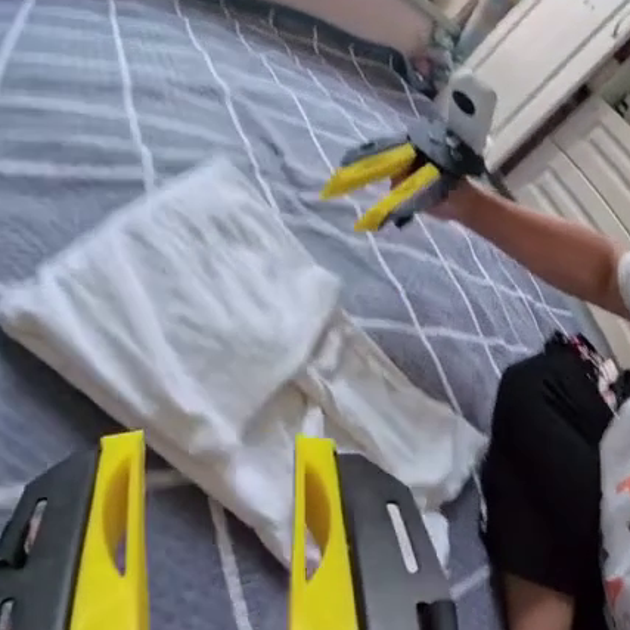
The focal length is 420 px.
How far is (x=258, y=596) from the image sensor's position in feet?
0.88

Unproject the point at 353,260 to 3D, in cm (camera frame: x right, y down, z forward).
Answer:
(5.9, -8.3, 64.4)

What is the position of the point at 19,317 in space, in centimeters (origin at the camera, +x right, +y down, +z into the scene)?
(-21.7, -1.0, 26.2)

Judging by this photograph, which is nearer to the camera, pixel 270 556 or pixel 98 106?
pixel 270 556

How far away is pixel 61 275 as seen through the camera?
12.22 inches

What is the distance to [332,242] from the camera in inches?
25.08

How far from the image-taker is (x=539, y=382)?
0.52 m

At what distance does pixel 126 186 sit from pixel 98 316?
7.97 inches

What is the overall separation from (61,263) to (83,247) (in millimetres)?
36

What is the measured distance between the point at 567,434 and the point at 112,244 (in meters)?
0.56

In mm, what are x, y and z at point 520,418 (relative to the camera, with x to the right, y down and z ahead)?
(275, 118, 515)

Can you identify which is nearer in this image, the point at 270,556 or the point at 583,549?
the point at 270,556

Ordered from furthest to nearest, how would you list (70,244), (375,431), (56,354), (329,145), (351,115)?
(351,115) → (329,145) → (375,431) → (70,244) → (56,354)

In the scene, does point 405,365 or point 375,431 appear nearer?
point 375,431

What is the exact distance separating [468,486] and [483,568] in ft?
0.36

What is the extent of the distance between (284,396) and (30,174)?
35.9 cm

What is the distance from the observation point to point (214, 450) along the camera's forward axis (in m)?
0.31

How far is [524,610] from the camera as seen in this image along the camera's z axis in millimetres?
420

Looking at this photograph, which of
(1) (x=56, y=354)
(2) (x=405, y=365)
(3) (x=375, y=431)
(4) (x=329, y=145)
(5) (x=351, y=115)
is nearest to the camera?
(1) (x=56, y=354)

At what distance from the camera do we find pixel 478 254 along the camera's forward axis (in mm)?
1042

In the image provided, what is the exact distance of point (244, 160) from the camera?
63.6 centimetres

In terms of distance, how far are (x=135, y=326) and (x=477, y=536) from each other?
47.9cm

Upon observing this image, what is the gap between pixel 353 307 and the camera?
1.879 ft
